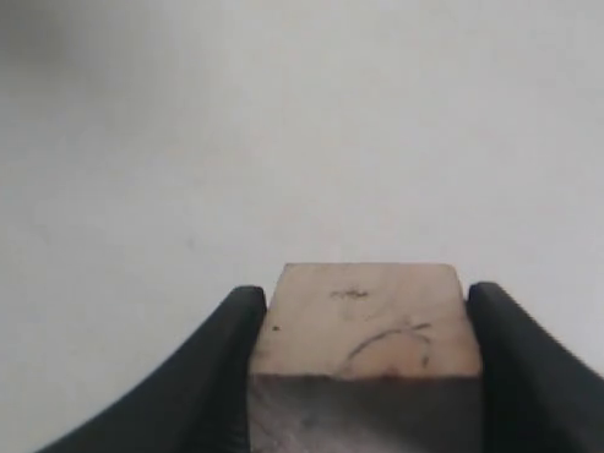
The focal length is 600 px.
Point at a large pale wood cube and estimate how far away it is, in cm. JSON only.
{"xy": [364, 375], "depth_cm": 8.4}
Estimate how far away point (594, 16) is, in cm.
19.7
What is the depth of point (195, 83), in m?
0.193
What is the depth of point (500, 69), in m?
0.199
